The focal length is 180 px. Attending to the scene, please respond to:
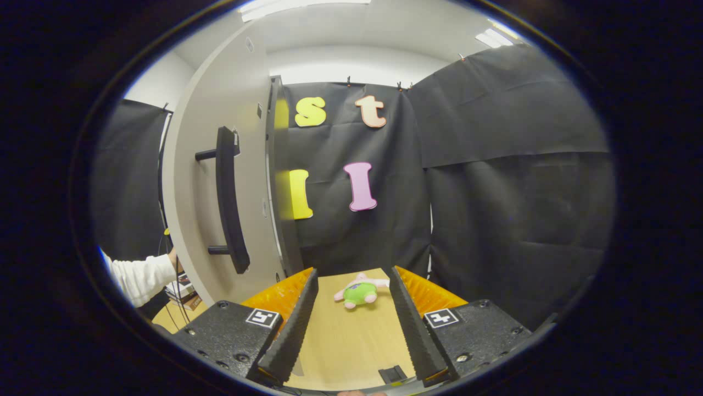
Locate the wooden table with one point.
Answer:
[351, 341]

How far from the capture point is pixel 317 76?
1013 millimetres

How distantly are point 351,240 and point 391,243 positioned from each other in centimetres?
28.5

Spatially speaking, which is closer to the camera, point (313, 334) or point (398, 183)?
point (313, 334)

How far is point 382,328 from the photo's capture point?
0.486 m

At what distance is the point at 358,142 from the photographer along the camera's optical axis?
3.563 ft

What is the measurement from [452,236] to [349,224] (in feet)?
2.459

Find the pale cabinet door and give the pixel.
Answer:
(211, 165)

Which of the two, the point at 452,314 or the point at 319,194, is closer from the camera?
the point at 452,314

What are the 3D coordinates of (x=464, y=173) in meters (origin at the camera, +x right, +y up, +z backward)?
(0.733, 0.213, -0.976)

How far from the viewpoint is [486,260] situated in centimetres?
87.0

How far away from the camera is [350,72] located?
3.504 feet

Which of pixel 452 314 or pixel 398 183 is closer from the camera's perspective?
pixel 452 314

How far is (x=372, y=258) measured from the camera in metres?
1.120

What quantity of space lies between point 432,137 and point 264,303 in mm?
1366

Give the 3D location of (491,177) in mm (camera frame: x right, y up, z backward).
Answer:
(828, 168, -806)

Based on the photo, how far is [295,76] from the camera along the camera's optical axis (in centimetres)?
97.0

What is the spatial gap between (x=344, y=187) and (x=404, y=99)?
951 millimetres

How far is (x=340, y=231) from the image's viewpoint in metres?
1.060
